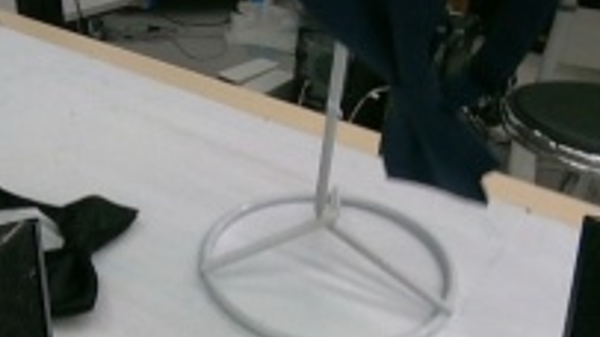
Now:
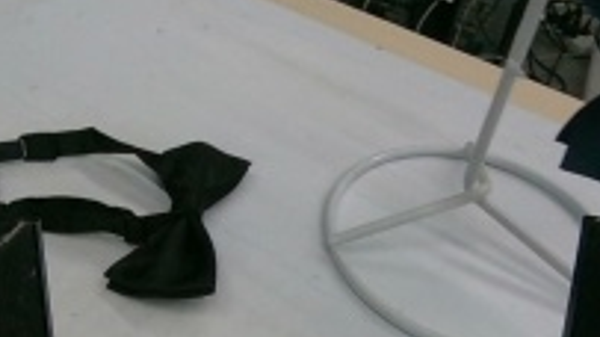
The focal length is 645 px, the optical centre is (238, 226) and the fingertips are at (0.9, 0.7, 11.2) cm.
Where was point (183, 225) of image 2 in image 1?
[71, 259]
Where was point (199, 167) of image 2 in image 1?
[91, 214]
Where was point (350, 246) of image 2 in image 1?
[221, 273]
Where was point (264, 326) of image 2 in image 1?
out of view
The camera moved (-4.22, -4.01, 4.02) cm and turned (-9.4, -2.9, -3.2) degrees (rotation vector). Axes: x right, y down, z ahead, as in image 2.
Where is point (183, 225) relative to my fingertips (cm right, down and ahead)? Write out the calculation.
Match in image 1: (71, 259)
Lens distortion: small
Without the rotation = (71, 259) rotated by (9.4, 2.9, 3.2) degrees = (106, 145)
Parallax in y = 145 − 225 = -80 px
Pixels from centre = 145 − 226 = -81 px
Depth = (focal length × move down − pixels from centre × move ahead) ÷ parallax = (645 × (-4.01) − (-81) × 4.02) ÷ (-80) = (-2586.45 − (-325.62)) ÷ (-80) = -2260.83 ÷ (-80) = 28.3 cm
Right of the camera = (x − centre x) × depth ÷ focal length = (183 − 238) × 28.3 ÷ 645 = -2.4 cm
Down from the camera = (y − centre y) × depth ÷ focal length = (225 − 226) × 28.3 ÷ 645 = 0.0 cm
From the fingertips = (right, down, depth) − fingertips = (-2.4, 0.0, 28.3) − (0.9, 0.7, 11.2) = (-3.3, -0.7, 17.1) cm
If I closed now, would that point be between the fingertips? no
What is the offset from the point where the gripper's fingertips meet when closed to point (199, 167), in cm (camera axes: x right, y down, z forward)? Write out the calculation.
Match in image 1: (91, 214)
Lens distortion: small
Without the rotation = (91, 214) rotated by (9.4, 2.9, 3.2) degrees = (127, 100)
Parallax in x = 127 − 199 = -72 px
Pixels from centre = 127 − 238 = -111 px
Depth = (focal length × move right − pixels from centre × move ahead) ÷ parallax = (645 × (-4.22) − (-111) × 4.02) ÷ (-72) = (-2721.9 − (-446.22)) ÷ (-72) = -2275.68 ÷ (-72) = 31.6 cm
Right of the camera = (x − centre x) × depth ÷ focal length = (199 − 238) × 31.6 ÷ 645 = -1.9 cm
Down from the camera = (y − centre y) × depth ÷ focal length = (167 − 226) × 31.6 ÷ 645 = -2.9 cm
From the fingertips = (right, down, depth) − fingertips = (-1.9, -2.9, 31.6) − (0.9, 0.7, 11.2) = (-2.8, -3.6, 20.4) cm
If I closed now, would that point be between the fingertips? no
